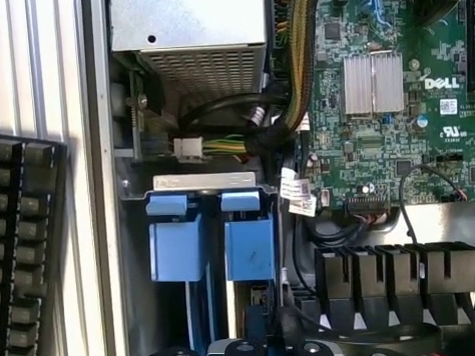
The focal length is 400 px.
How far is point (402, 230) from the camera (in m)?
0.319
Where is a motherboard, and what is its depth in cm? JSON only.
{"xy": [446, 93], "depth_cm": 30.3}
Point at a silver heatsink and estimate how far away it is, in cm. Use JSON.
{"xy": [373, 78], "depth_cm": 29.4}
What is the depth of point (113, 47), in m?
0.159
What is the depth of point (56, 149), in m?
0.312
